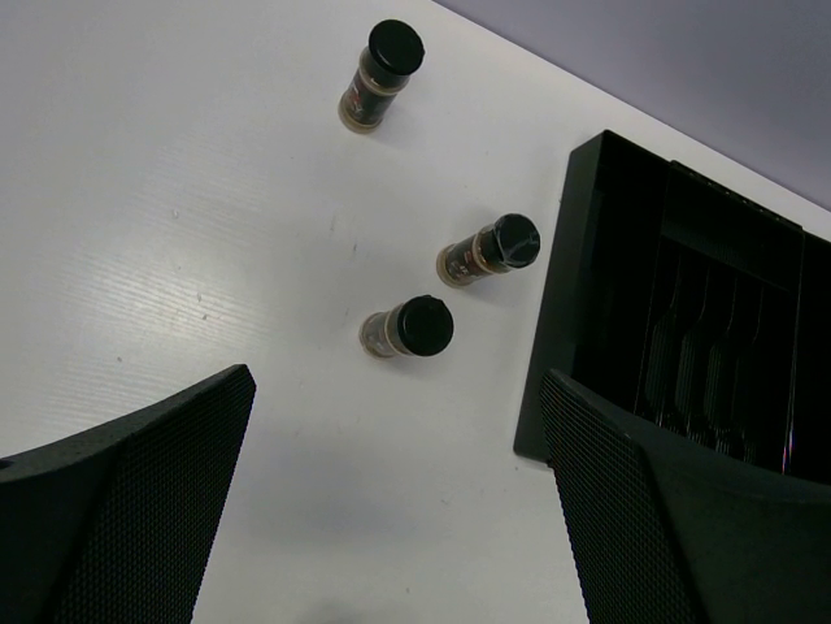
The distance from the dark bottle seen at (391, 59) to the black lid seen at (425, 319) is 18.0 cm.
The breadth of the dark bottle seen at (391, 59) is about 3.4 cm.
